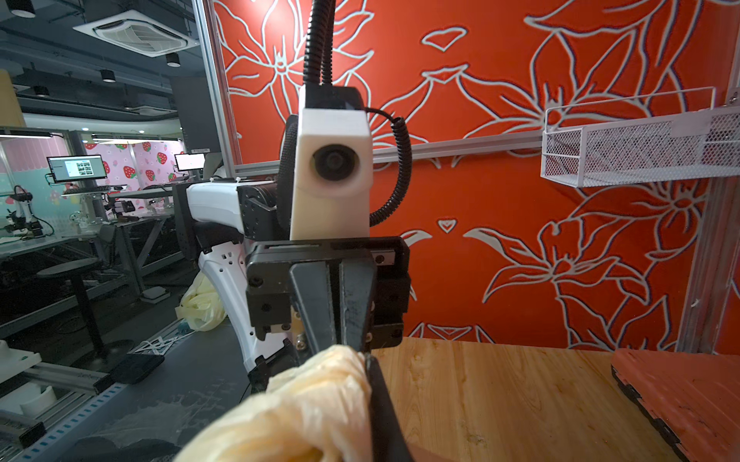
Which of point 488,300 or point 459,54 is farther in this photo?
point 488,300

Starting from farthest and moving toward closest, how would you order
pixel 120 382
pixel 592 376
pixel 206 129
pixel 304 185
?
1. pixel 206 129
2. pixel 120 382
3. pixel 592 376
4. pixel 304 185

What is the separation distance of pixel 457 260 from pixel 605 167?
1.068ft

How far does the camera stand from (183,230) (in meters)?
0.398

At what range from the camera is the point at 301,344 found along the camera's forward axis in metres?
0.126

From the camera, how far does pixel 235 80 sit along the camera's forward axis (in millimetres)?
679

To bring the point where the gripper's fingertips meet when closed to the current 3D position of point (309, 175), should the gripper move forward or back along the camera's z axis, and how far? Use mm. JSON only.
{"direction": "forward", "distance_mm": 43}

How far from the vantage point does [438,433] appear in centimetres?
42.0

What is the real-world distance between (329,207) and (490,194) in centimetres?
53.1

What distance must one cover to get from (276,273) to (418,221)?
525mm

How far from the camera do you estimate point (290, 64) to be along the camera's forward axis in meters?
0.632

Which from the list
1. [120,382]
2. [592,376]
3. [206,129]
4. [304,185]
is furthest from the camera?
[206,129]

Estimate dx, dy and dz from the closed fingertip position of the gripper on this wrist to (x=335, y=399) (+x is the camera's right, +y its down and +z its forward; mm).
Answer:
(-8, -5, -23)

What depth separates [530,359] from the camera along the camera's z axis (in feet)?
1.783

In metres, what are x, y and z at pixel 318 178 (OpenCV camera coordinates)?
(-0.023, -0.024, 0.140)

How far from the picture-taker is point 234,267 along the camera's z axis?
40.2cm

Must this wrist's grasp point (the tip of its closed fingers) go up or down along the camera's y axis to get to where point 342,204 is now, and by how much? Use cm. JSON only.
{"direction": "up", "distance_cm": 6.2}

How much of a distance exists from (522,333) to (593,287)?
7.10 inches

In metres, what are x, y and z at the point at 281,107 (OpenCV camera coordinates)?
(-0.206, -0.282, 0.664)

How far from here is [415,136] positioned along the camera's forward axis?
1.951 ft

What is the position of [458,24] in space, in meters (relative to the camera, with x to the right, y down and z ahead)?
(0.195, -0.379, 0.522)

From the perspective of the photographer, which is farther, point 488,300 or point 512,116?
point 488,300

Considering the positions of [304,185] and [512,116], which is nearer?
[304,185]

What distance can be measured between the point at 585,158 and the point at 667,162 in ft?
0.350

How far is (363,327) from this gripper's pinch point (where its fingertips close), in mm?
26

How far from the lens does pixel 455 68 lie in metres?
0.542

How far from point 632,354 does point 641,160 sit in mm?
320
